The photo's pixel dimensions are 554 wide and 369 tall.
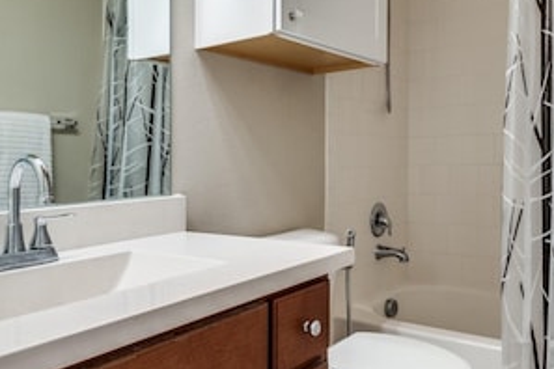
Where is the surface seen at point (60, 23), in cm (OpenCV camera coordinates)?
(-47, -36, 114)

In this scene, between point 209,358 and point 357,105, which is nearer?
point 209,358

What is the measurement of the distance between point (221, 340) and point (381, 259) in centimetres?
153

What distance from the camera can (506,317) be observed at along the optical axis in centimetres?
151

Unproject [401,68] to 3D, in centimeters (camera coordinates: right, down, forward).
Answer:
(63, -58, 238)

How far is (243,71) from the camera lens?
1.53m

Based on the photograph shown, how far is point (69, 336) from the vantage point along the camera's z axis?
0.56 meters

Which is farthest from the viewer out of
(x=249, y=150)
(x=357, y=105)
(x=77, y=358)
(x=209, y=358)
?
(x=357, y=105)

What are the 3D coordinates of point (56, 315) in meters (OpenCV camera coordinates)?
(-0.26, 0.16, 0.62)

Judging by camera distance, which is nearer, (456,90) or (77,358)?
(77,358)

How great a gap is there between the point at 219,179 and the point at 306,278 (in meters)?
0.62

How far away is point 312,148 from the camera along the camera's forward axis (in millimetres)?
1793

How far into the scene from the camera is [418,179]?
242 centimetres

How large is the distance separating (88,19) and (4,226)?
503mm

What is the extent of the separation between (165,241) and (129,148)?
0.25 m

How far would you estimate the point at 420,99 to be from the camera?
241 cm

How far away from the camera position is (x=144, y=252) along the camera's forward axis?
1.07 meters

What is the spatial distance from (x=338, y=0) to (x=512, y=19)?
0.57 m

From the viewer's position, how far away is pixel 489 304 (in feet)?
7.28

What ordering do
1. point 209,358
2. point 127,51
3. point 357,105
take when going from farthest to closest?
point 357,105 → point 127,51 → point 209,358

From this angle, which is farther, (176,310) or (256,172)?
(256,172)

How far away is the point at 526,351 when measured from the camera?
1478 millimetres

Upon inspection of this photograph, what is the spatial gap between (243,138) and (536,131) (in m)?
0.91
